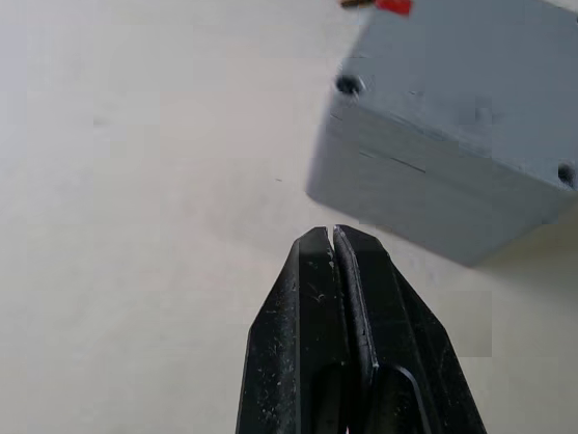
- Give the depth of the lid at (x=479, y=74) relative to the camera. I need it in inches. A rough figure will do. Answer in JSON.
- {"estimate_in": 5}
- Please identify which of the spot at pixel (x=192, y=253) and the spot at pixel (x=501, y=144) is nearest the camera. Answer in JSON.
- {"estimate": "spot at pixel (x=501, y=144)"}
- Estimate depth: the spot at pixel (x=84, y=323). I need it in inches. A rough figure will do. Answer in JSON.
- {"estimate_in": 5}
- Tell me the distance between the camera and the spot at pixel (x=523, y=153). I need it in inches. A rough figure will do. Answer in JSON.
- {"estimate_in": 4}
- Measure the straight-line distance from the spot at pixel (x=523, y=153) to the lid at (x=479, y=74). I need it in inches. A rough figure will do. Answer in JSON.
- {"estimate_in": 1}
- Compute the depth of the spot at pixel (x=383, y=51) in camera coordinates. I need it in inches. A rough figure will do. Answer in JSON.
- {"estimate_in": 5}
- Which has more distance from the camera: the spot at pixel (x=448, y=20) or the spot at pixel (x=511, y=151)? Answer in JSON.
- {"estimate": "spot at pixel (x=448, y=20)"}
